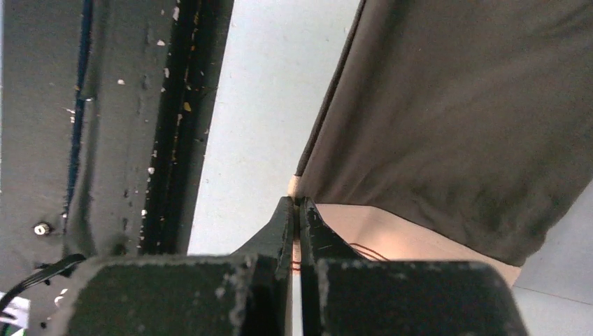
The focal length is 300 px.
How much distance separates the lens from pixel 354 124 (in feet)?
0.553

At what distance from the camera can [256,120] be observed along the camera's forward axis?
0.192 m

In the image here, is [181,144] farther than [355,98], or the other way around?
[181,144]

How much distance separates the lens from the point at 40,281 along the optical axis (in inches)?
9.14

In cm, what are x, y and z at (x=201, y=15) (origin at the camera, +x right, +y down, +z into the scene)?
(-6.1, -9.6, 18.7)

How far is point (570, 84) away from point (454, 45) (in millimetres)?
62

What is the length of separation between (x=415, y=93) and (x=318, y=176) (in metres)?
0.072

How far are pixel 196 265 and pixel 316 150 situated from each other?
0.125 meters

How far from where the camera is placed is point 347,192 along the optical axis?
0.180 m

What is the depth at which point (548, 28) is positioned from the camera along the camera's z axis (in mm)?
152

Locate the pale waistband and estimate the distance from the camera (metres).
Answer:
[370,234], 0.188 metres

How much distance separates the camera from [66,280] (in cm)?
22.9

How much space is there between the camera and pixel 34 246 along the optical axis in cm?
22.8

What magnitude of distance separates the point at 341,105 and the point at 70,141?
19.1 centimetres

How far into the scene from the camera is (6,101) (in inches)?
8.27

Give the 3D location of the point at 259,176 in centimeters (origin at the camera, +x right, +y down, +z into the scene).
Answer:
(-2.6, 0.5, 19.9)

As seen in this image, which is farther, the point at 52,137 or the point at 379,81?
the point at 52,137

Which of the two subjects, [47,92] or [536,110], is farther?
[47,92]
